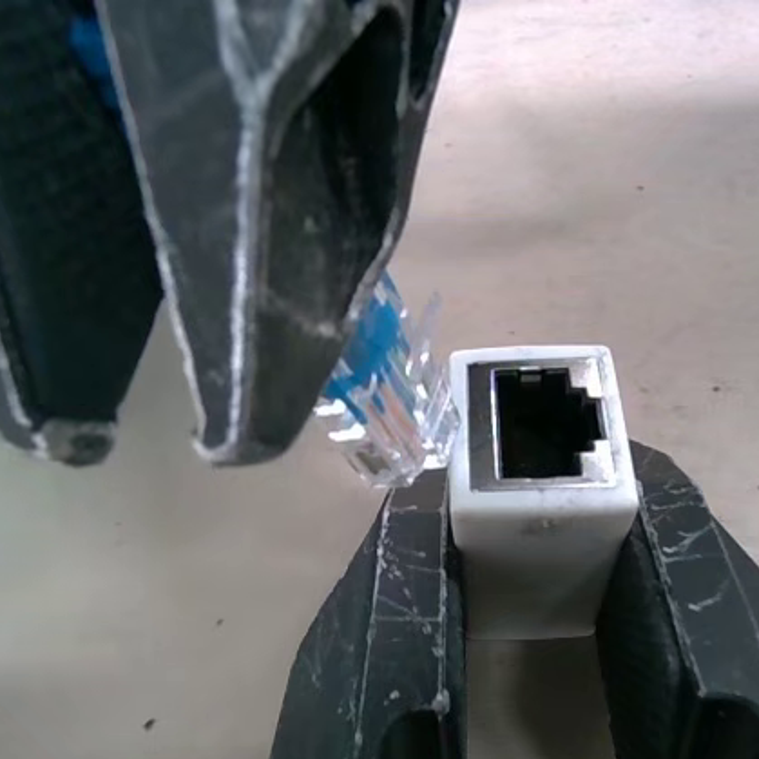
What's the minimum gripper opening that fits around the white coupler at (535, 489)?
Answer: 1.8 cm
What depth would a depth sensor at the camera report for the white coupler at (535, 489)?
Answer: 6.8 cm
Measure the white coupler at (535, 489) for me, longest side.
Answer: 3.4 cm
